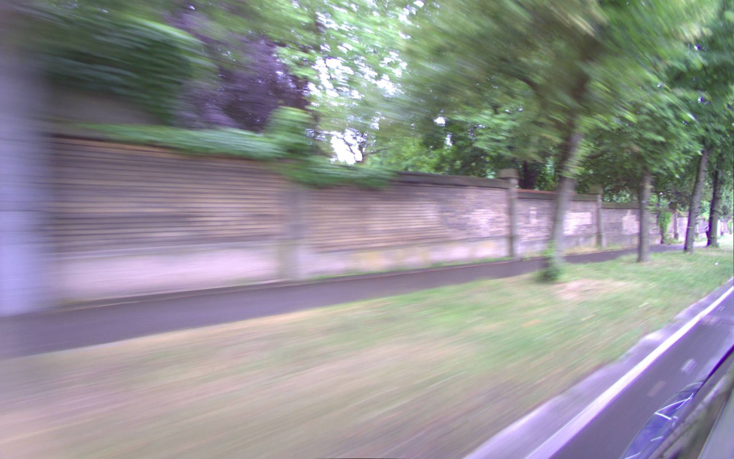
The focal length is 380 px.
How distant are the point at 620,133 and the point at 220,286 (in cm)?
1236

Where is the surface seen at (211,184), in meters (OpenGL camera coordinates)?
(-2.67, 0.69, -6.73)

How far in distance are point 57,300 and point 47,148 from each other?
202 cm

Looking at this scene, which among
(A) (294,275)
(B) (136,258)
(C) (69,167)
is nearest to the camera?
(C) (69,167)

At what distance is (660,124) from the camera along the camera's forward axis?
34.7 feet

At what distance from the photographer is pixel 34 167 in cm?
516

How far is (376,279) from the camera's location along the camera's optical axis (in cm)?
827

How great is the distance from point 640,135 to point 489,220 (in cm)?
540

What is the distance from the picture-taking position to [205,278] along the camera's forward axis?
21.9ft

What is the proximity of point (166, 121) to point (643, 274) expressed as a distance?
11374mm

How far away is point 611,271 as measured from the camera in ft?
32.4

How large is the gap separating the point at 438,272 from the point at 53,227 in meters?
7.67

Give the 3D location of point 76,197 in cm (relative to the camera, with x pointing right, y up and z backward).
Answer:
(-414, 38, -549)

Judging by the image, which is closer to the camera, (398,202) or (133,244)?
(133,244)

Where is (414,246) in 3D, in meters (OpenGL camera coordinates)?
(1.43, -0.57, -10.20)

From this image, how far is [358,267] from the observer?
8.95 meters

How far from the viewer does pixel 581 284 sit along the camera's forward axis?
313 inches

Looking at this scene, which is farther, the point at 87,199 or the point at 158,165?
the point at 158,165

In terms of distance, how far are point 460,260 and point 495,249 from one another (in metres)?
2.00

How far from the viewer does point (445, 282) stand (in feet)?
24.5

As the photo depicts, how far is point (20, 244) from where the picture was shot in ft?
15.5

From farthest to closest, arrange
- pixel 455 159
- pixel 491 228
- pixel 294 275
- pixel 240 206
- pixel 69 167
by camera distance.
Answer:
pixel 455 159, pixel 491 228, pixel 294 275, pixel 240 206, pixel 69 167

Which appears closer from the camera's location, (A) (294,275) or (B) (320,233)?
(A) (294,275)
